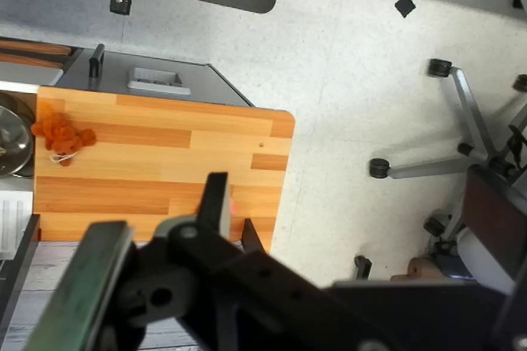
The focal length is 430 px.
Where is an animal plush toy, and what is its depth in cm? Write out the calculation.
Position in the image: (65, 140)
Edges: (46, 113), (77, 151)
Span in the image = √((77 - 46)² + (151 - 113)²) = 49 px
Actual span ≈ 6.4 cm
Distance from the camera = focal length · actual span / span in the image = 430 · 6.4 / 49 = 56.2 cm
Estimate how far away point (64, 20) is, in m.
1.063
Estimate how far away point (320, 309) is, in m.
0.078
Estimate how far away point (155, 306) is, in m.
0.114
